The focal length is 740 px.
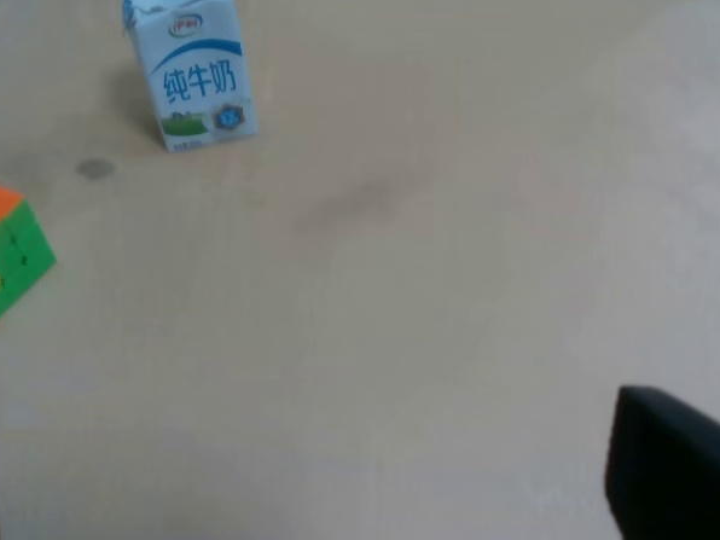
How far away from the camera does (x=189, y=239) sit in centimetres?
46.7

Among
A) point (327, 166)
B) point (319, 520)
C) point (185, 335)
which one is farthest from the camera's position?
point (327, 166)

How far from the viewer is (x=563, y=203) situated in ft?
1.598

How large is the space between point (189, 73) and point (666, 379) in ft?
1.100

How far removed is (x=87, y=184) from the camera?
494mm

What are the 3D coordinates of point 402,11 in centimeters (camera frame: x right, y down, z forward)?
(3.5, -20.9, 60.7)

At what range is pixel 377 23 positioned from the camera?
1.961 feet

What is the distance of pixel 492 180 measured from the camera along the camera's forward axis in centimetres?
49.9

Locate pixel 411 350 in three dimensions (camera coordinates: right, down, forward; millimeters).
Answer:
(29, 46, 421)

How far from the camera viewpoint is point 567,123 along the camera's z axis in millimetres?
531

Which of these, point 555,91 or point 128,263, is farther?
point 555,91

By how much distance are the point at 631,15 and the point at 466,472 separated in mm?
416

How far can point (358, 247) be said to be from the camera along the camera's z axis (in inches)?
18.30

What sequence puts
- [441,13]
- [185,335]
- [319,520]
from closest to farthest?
[319,520] < [185,335] < [441,13]

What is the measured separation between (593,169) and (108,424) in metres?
0.346

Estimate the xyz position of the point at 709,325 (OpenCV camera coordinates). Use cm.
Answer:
(20.3, 3.2, 43.2)

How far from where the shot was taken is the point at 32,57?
569mm

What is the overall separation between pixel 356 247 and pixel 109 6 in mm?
314

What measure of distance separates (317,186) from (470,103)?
5.37 inches

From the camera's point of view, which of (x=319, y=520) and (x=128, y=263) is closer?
(x=319, y=520)

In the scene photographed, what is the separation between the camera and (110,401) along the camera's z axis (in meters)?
0.401

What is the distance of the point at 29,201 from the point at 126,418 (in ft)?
0.578

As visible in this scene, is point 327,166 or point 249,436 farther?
point 327,166
